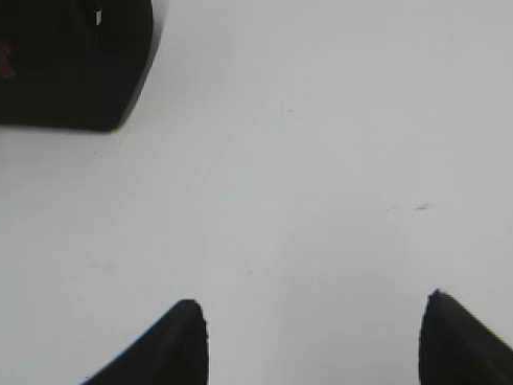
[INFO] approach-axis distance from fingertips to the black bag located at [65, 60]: 30.0cm
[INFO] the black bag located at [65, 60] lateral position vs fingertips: 17.7cm to the left
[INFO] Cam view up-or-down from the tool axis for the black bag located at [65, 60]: up
